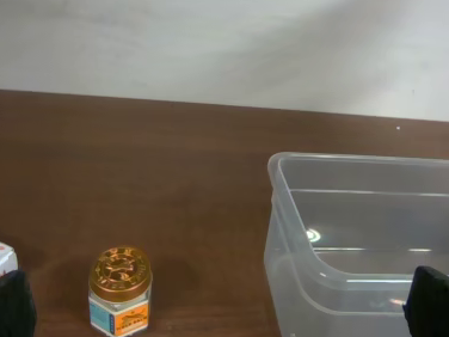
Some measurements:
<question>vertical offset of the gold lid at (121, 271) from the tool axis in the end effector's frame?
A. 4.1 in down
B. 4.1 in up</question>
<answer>A</answer>
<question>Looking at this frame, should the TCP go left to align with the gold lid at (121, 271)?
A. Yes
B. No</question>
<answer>A</answer>
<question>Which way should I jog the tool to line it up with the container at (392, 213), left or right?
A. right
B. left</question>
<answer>A</answer>
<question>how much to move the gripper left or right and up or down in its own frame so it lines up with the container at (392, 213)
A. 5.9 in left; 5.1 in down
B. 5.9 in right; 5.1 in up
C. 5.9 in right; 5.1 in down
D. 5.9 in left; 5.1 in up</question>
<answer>C</answer>
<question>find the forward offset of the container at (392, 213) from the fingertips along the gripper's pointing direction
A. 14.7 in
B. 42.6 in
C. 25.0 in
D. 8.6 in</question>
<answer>D</answer>
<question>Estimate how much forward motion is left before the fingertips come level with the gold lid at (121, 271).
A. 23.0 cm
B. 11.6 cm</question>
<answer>B</answer>
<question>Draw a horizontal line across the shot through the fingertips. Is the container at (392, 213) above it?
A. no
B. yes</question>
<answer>B</answer>
